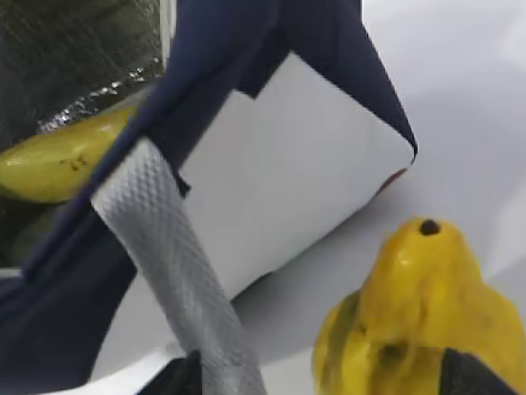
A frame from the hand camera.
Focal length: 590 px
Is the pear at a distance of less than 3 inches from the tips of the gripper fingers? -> Yes
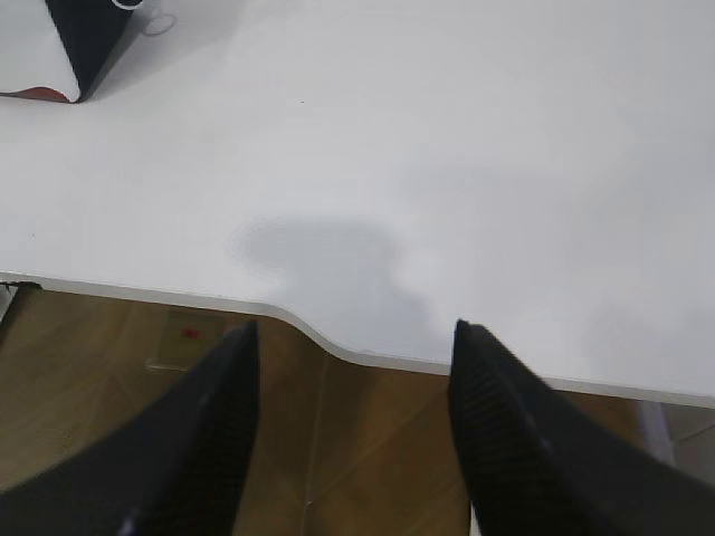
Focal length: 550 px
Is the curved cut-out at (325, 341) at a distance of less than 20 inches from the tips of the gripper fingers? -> Yes
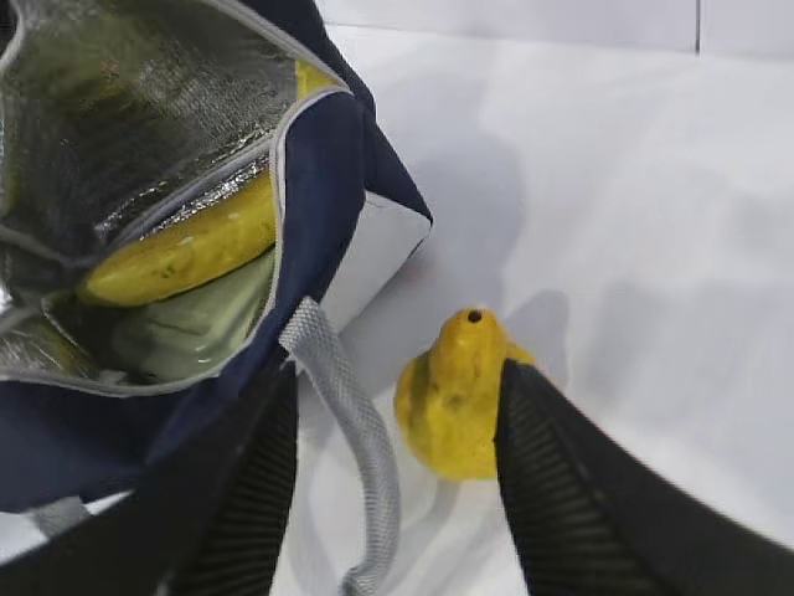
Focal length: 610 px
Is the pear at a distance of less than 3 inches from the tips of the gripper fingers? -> No
